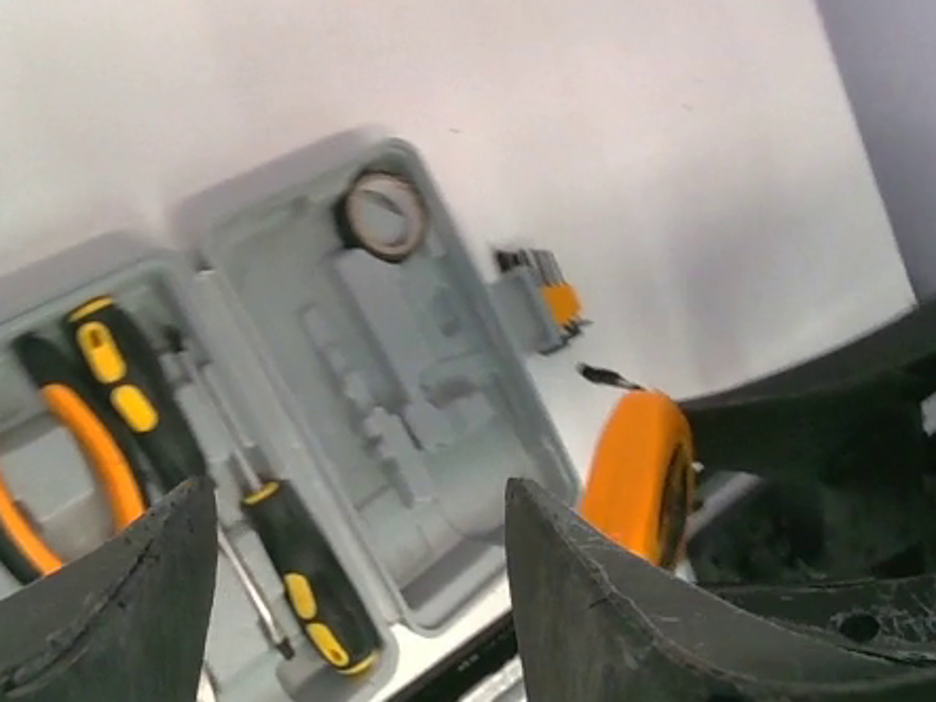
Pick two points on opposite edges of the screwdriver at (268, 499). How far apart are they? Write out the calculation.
True size: about 2.0 cm
Edges: (246, 510), (291, 488)
Size in the image = sqrt((291 - 246)^2 + (510 - 488)^2) = 50 px
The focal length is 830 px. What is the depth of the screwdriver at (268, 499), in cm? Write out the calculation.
Distance = focal length * true size / size in the image = 830 * 2.0 / 50 = 33.2 cm
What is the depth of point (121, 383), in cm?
29.4
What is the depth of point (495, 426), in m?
0.403
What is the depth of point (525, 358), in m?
0.399
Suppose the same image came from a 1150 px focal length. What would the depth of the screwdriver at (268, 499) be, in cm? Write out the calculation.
Distance = focal length * true size / size in the image = 1150 * 2.0 / 50 = 46.0 cm
